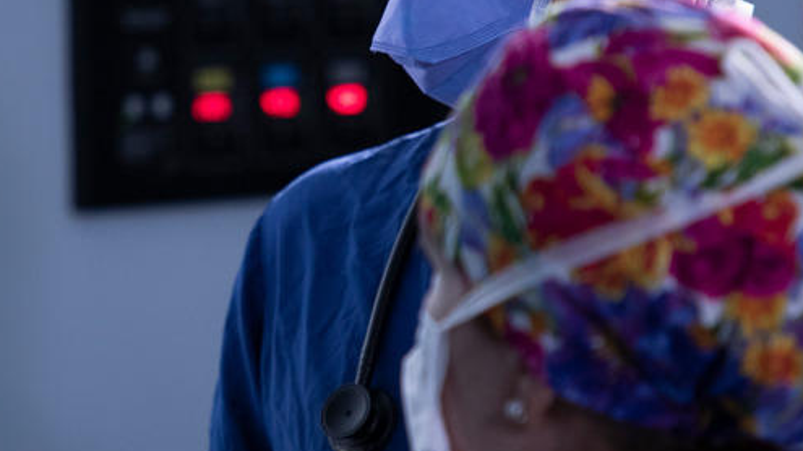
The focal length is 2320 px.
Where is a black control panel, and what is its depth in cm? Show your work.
Position in the image: (227, 49)
Edge pixels: (75, 88), (380, 13)
Apparent span = sqrt((380 - 75)^2 + (88 - 13)^2) = 314 px
Actual span ≈ 27.2 cm
Depth = focal length * actual span / apparent span = 2320 * 27.2 / 314 = 201.0 cm
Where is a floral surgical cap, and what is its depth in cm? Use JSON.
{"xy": [696, 279], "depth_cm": 91.8}
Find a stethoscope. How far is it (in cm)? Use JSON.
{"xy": [357, 398], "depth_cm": 125.2}
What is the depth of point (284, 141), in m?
2.040
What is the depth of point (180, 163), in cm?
201.2
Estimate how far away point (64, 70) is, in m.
1.973
